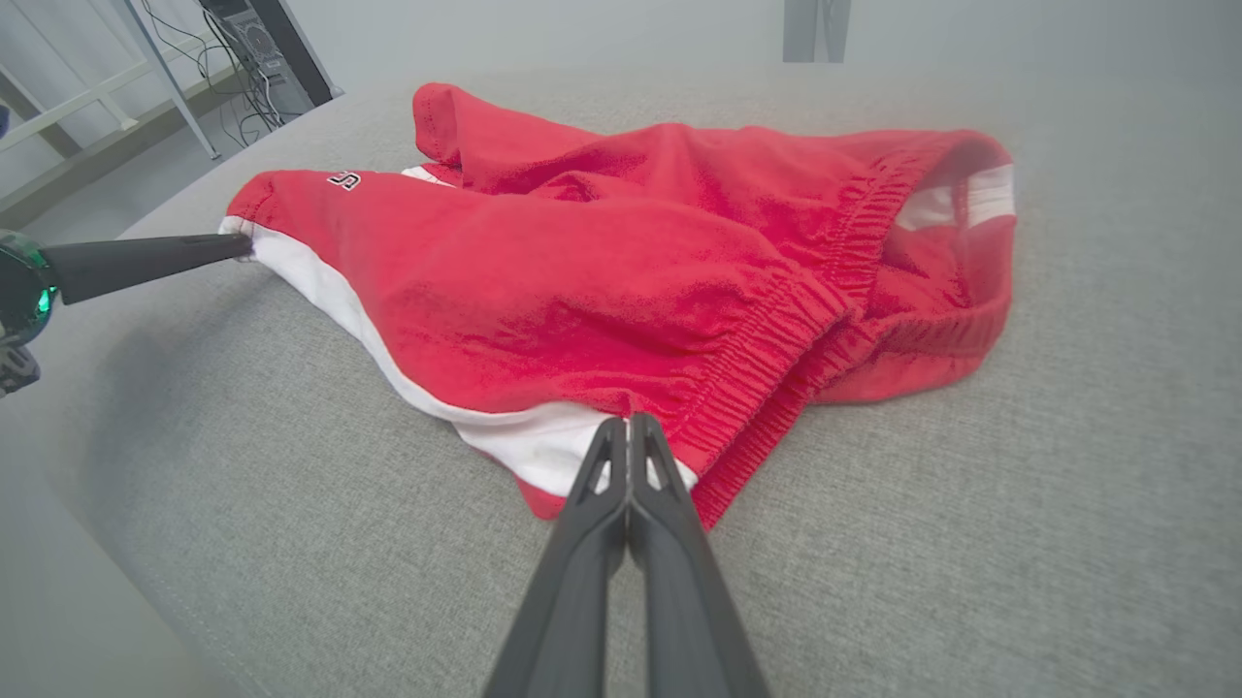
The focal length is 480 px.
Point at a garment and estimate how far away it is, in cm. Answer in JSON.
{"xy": [709, 277], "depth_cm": 13.1}
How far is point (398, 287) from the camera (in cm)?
16.5
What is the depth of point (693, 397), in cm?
12.8
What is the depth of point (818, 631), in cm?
11.5
